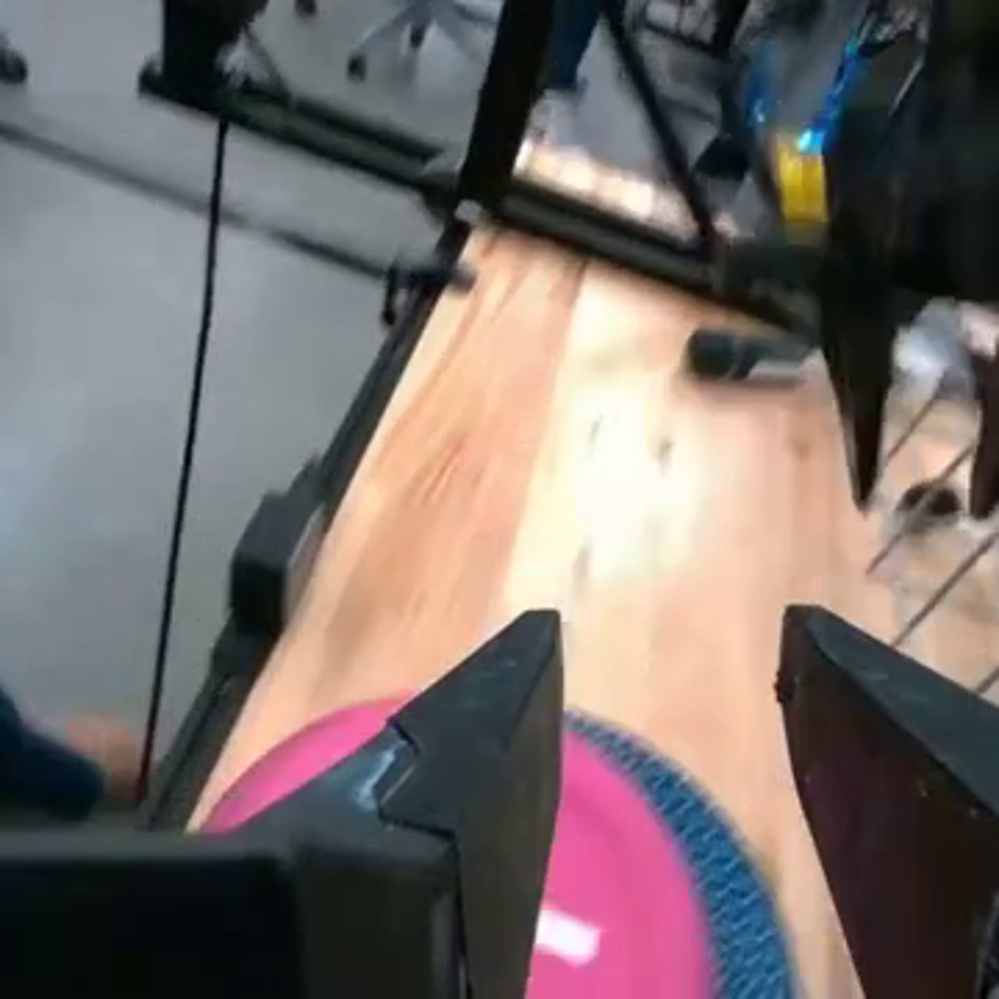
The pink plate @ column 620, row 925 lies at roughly 32 centimeters from the camera.
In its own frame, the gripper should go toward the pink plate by 0 centimeters to the left and 20 centimeters down.
